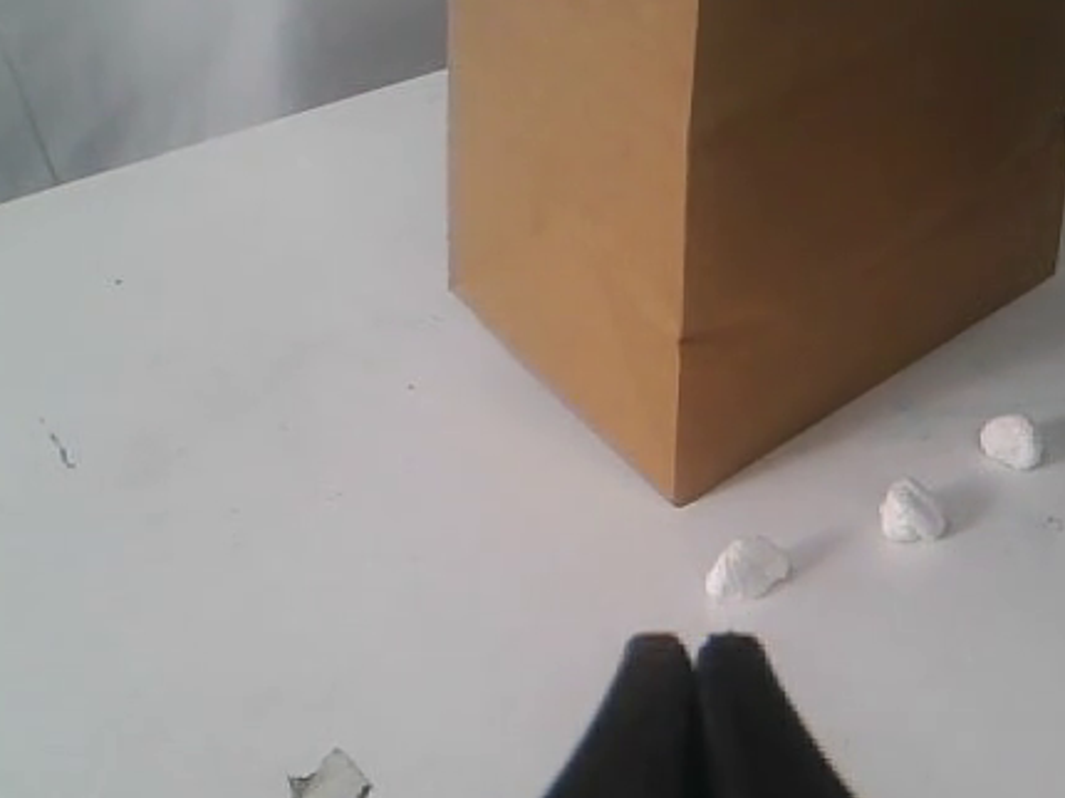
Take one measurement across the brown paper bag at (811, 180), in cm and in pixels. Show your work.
True size ≈ 23.3 cm
Endpoints: (452, 180), (1063, 180)
Size in pixels = 1063 - 452 = 611 px
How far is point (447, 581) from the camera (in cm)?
38.0
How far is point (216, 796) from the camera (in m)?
0.32
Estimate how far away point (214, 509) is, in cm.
42.1
